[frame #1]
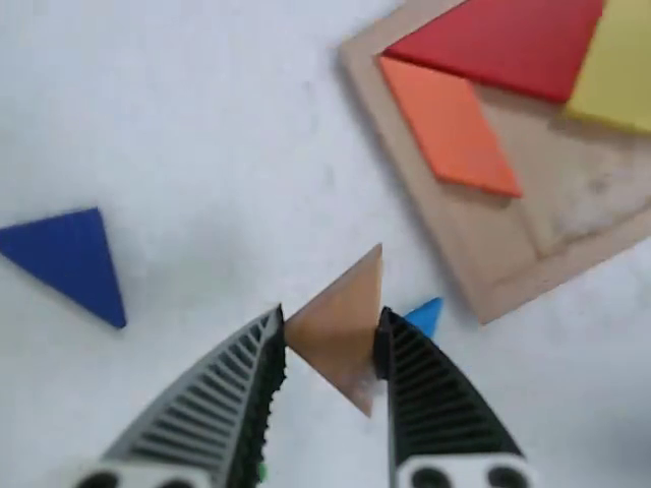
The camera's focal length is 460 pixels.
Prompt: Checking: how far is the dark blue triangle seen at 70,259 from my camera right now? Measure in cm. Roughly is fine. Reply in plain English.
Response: The scene depth at the dark blue triangle seen at 70,259 is 17 centimeters.

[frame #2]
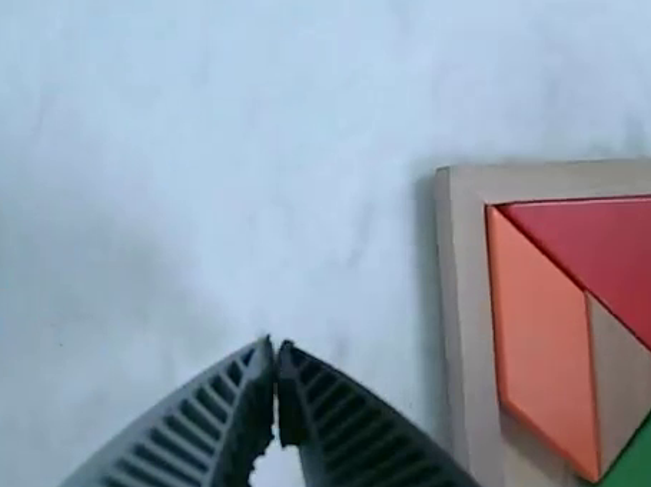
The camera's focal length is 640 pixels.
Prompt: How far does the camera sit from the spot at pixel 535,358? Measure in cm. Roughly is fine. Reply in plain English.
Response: The distance from the camera to the spot at pixel 535,358 is 16 centimeters.

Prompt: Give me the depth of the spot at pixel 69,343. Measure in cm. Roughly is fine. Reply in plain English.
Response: The z-distance from the camera to the spot at pixel 69,343 is 14 centimeters.

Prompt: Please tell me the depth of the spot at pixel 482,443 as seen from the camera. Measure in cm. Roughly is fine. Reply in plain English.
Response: Looking through the camera, the spot at pixel 482,443 is about 15 centimeters away.

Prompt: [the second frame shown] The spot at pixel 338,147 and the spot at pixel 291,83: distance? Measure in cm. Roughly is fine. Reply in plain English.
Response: The spot at pixel 338,147 and the spot at pixel 291,83 sit about 2 centimeters from each other.

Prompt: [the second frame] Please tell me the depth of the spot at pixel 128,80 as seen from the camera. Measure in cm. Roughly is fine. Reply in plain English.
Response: Measured from the camera, the spot at pixel 128,80 is 15 centimeters away.

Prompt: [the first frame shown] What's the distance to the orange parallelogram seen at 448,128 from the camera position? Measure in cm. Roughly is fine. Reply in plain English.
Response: The camera's distance to the orange parallelogram seen at 448,128 comes out to 16 centimeters.

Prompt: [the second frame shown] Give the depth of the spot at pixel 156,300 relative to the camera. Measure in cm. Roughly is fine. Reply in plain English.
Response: The camera sees the spot at pixel 156,300 at a depth of 15 centimeters.

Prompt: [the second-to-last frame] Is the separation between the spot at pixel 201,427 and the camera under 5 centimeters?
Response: no

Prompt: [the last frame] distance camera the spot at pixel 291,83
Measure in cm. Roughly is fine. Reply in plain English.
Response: The scene depth at the spot at pixel 291,83 is 15 centimeters.

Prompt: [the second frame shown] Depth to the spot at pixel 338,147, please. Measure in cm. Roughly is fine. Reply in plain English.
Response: The picture puts the spot at pixel 338,147 at a depth of 16 centimeters.

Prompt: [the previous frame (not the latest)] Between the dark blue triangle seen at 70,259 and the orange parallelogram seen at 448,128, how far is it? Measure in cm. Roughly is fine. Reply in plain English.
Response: Between the orange parallelogram seen at 448,128 and the dark blue triangle seen at 70,259, the distance is 15 centimeters.

